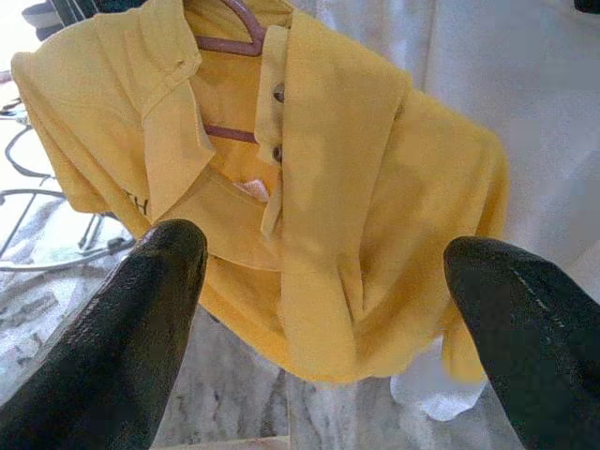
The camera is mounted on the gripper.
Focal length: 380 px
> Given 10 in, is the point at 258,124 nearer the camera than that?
Yes
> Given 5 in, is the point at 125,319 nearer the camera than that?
Yes
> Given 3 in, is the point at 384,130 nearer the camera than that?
No
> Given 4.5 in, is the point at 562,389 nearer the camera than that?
Yes
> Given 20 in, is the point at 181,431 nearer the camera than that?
No
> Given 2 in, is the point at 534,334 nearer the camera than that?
No
